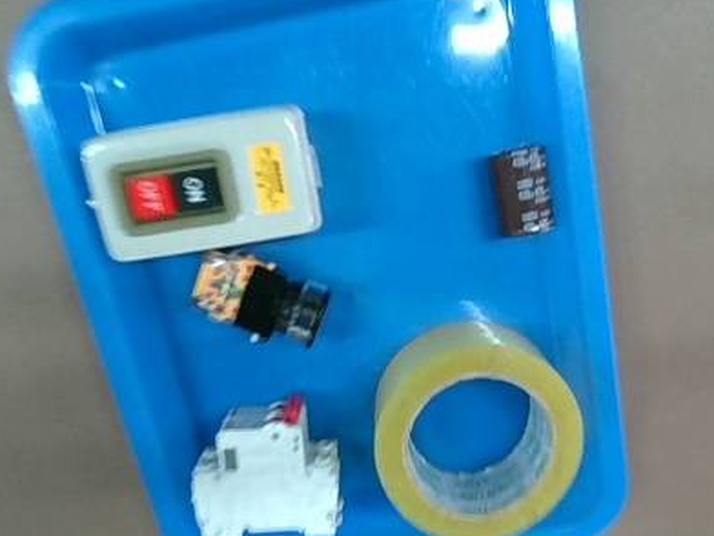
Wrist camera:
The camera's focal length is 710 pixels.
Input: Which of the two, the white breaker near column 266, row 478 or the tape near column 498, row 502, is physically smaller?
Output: The white breaker.
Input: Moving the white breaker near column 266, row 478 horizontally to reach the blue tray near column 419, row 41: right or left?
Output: Right.
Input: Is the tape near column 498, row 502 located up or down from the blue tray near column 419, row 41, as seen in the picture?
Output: Down.
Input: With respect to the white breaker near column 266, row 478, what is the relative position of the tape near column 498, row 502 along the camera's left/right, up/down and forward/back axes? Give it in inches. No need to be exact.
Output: 5 inches to the right, then 1 inch down, then 0 inches forward.
